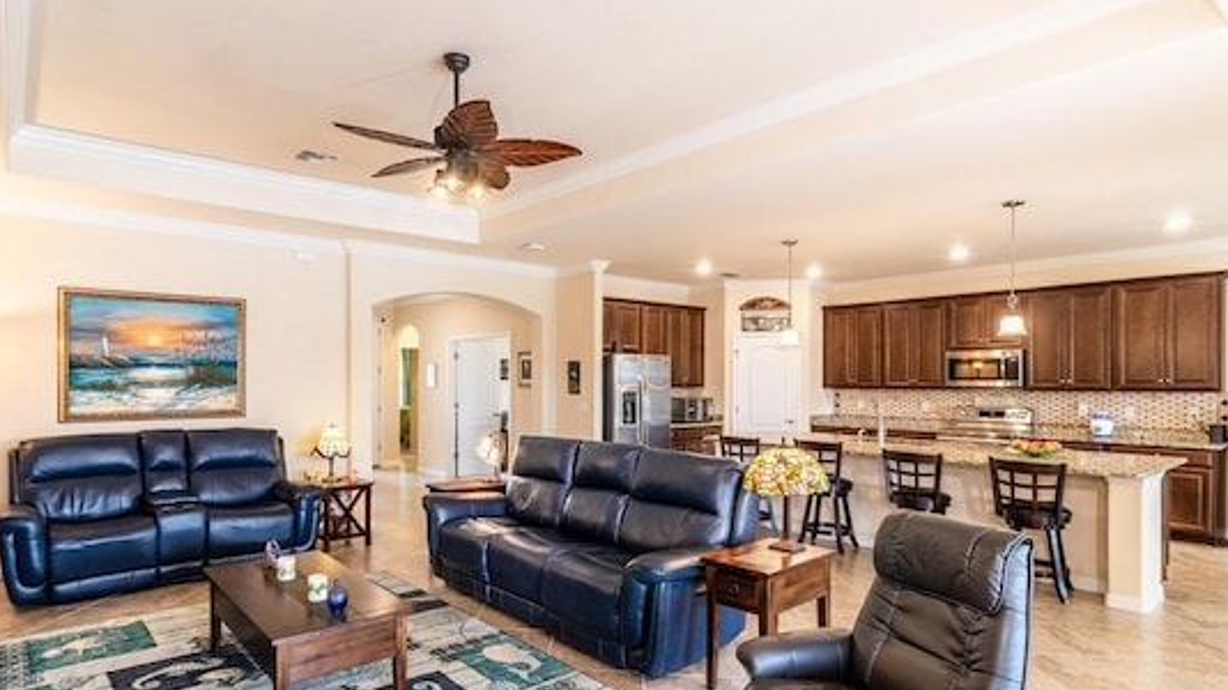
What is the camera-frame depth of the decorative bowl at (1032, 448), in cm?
491.0
